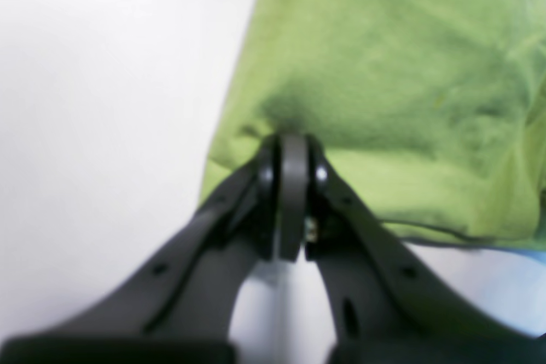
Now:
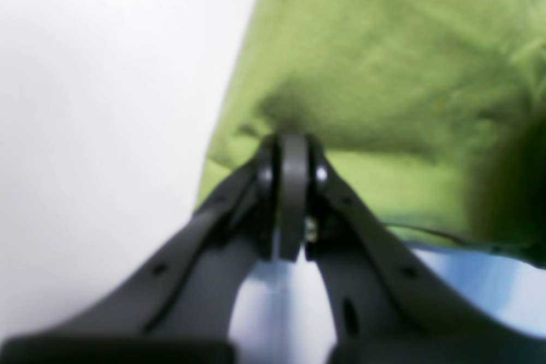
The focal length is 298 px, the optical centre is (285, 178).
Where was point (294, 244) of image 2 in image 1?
on the gripper
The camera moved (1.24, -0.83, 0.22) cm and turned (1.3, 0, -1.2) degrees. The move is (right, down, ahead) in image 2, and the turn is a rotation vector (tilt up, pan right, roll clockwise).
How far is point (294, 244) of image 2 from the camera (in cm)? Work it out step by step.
Same point in image 1: it moves with the camera, so can't triangulate
Estimated depth ≈ 9.9 cm
